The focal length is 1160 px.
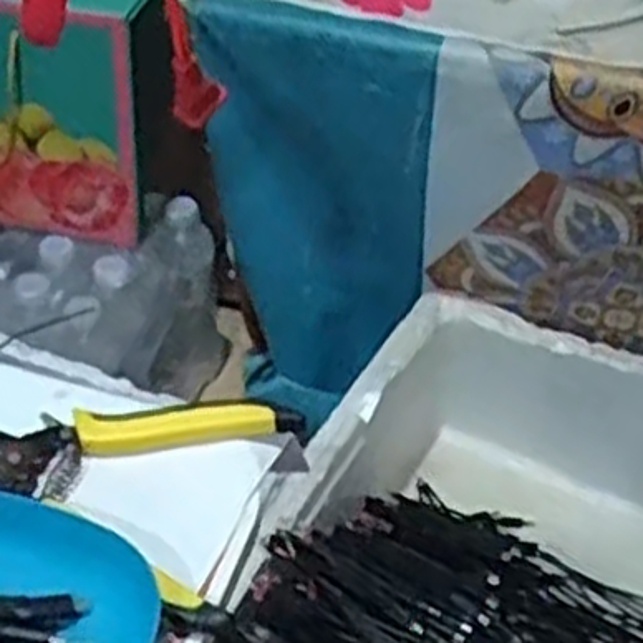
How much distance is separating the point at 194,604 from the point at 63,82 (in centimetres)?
60.9

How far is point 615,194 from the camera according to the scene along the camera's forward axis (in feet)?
2.653

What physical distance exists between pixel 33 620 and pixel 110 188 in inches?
24.70

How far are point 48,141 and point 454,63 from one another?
40.0 cm

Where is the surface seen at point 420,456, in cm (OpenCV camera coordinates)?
(8.5, 11.6, 101.2)

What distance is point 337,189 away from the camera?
2.891 feet

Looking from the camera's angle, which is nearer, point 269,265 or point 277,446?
point 277,446

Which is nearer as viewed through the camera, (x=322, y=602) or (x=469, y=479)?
(x=322, y=602)

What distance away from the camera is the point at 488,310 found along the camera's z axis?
917 mm

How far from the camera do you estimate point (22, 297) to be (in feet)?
3.383

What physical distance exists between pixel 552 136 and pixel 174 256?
443mm

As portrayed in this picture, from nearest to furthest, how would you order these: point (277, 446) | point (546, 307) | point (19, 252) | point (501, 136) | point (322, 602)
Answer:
point (277, 446), point (322, 602), point (501, 136), point (546, 307), point (19, 252)

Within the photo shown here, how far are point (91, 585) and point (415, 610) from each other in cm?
32.0

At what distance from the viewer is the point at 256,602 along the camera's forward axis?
2.370 ft

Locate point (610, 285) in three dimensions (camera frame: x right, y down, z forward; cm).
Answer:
(21.8, -2.7, 87.8)

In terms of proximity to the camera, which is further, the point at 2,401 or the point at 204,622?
the point at 2,401

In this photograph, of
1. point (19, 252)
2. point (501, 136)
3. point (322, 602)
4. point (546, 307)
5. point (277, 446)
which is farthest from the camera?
point (19, 252)

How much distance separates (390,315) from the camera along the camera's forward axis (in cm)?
95.1

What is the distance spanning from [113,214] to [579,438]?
0.449 meters

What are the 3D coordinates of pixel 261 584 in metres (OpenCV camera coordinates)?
(-0.038, 0.163, 0.730)

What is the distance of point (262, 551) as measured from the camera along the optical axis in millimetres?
770

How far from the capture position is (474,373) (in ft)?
3.089

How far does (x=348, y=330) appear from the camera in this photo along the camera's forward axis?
38.08 inches
